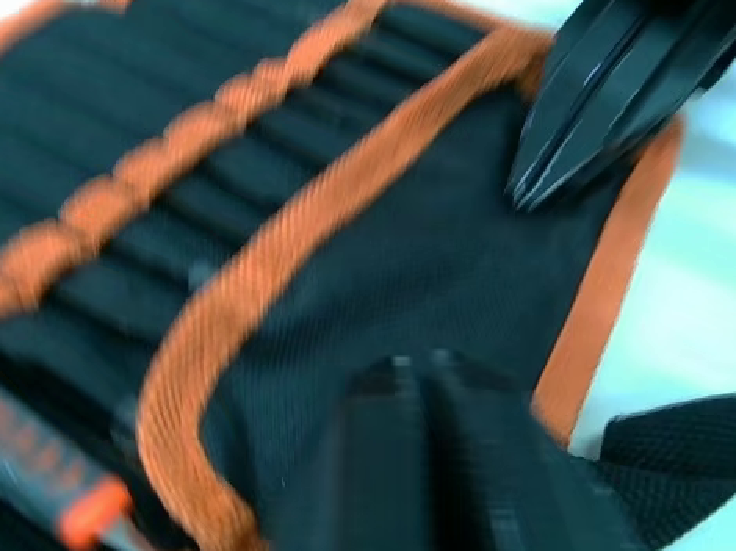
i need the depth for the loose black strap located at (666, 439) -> approximately 9.9 cm
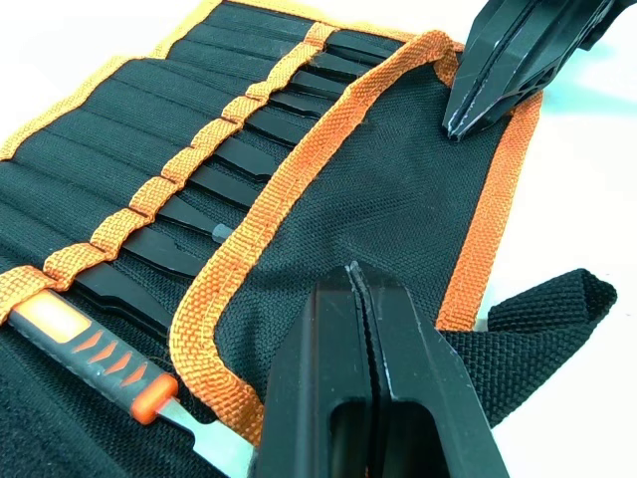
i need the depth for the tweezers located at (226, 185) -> approximately 12.8 cm
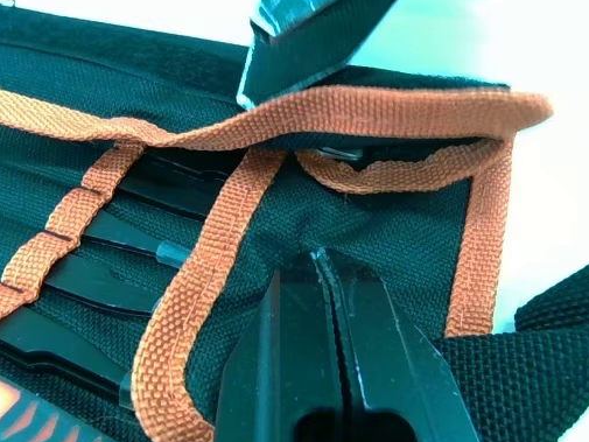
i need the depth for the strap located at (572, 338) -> approximately 8.2 cm
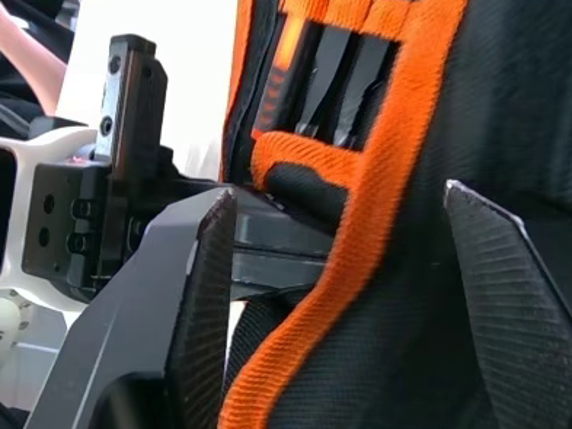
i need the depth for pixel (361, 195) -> approximately 11.3 cm
